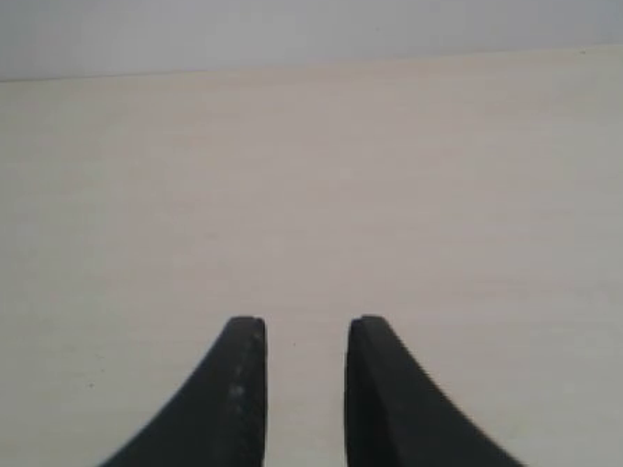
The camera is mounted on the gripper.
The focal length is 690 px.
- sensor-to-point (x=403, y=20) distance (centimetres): 65.3
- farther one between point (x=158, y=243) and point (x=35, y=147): point (x=35, y=147)
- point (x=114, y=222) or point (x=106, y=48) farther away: point (x=106, y=48)
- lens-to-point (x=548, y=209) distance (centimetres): 46.5
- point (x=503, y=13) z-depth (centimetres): 65.7
